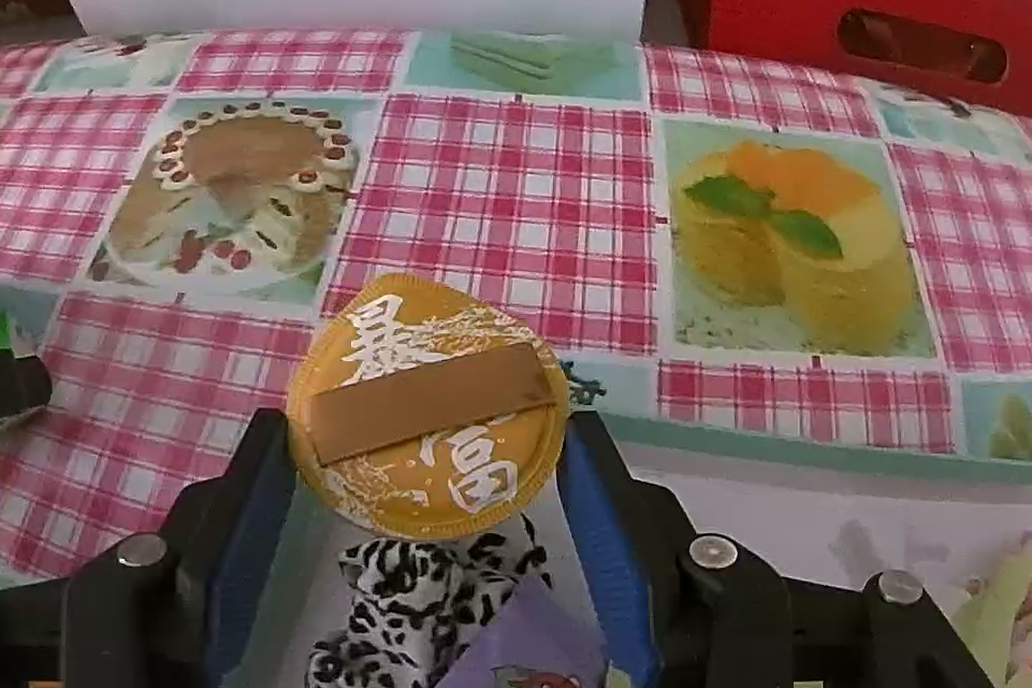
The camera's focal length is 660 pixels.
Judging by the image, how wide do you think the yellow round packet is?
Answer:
I'd put it at 4.9 centimeters.
